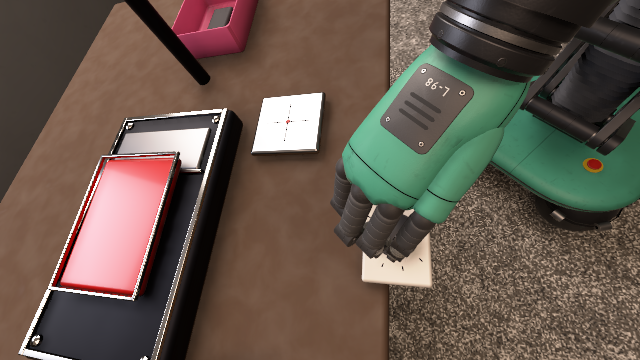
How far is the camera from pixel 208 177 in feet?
1.514

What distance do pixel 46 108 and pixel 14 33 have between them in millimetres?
408

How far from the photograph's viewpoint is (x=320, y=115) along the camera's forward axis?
1.644 feet

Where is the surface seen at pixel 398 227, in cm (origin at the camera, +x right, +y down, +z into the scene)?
(10.4, 6.3, 37.0)

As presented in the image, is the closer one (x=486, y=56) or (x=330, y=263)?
(x=486, y=56)

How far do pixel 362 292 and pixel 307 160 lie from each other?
0.232m

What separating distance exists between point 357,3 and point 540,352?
1.143m

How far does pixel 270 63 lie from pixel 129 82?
0.401 meters

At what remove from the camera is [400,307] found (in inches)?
40.32

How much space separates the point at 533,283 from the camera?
3.125 feet

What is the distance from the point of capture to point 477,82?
0.442 feet

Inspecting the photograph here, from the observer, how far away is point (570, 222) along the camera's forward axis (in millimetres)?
870

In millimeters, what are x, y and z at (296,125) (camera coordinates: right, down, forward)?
(-42, -98, 505)

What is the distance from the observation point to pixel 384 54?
546mm

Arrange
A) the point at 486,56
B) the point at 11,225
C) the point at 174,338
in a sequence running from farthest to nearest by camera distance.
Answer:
the point at 11,225 → the point at 174,338 → the point at 486,56

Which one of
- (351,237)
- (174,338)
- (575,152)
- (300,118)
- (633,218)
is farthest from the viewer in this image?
(633,218)

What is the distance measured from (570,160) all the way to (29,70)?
2612 millimetres

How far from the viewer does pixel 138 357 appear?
1.226 feet

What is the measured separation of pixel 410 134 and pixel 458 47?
0.045 metres

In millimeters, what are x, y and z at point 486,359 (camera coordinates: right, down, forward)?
(537, 579, 903)

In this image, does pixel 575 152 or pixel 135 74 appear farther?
pixel 575 152

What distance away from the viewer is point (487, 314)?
3.117ft

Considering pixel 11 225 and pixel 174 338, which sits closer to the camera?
pixel 174 338
